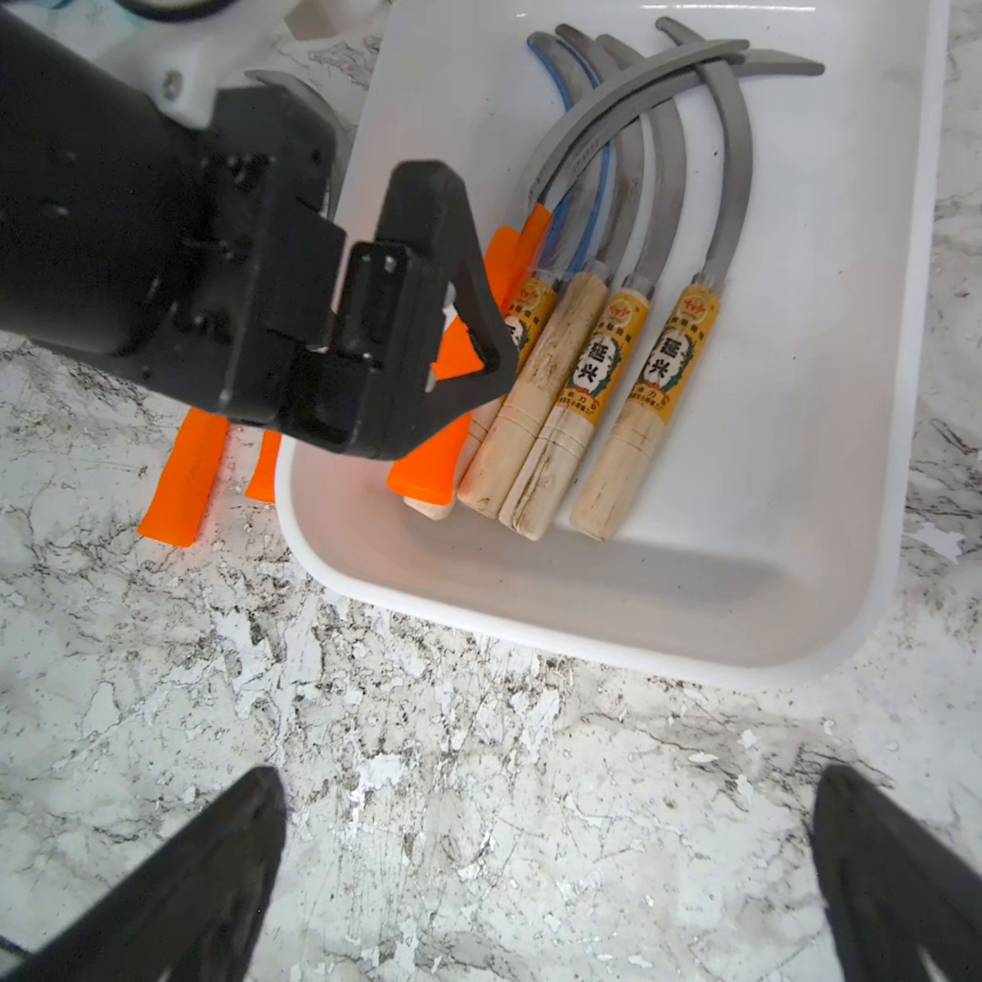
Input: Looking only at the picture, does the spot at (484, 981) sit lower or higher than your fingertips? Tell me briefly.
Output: The spot at (484, 981) is lower in the picture.
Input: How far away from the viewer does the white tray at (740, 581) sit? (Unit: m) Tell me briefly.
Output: 0.26m or so.
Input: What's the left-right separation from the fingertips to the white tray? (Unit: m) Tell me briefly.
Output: 0.10m to the right, more or less.
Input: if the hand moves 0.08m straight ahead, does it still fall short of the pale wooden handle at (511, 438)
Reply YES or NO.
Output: YES
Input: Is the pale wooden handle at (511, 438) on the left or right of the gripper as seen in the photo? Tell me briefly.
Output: Left, no doubt.
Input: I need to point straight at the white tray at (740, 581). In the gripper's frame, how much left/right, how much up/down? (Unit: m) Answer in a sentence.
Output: Shift 0.10m to the right and 0.07m down.
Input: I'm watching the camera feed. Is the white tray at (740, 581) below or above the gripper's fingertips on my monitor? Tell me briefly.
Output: In the frame, the white tray at (740, 581) is above the gripper's fingertips.
